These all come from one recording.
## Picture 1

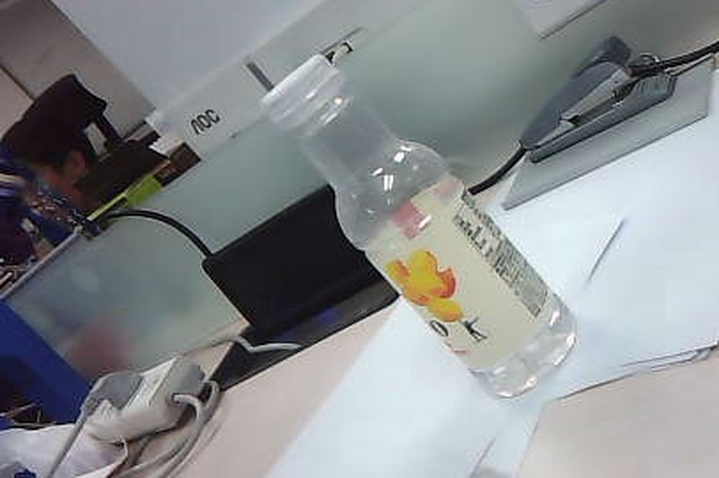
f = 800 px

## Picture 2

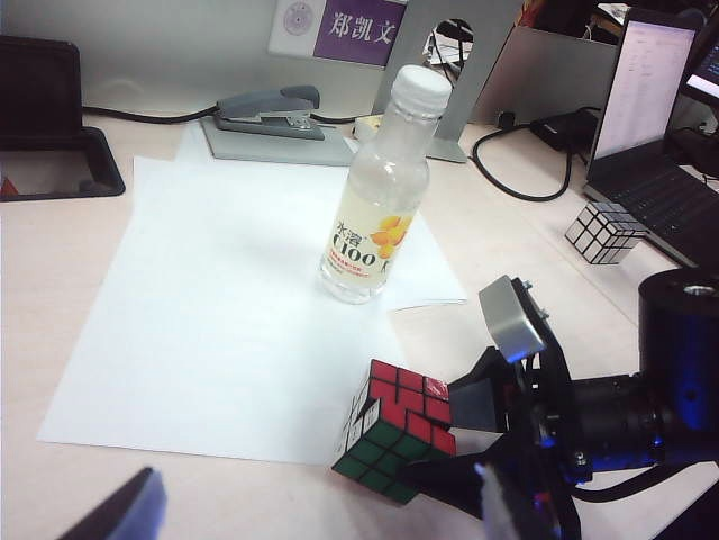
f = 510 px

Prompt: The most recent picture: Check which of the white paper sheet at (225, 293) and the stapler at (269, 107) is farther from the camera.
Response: The stapler.

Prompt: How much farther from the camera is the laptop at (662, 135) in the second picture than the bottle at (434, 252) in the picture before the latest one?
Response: 586 millimeters.

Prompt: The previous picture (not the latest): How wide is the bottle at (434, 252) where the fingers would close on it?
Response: 60 millimeters.

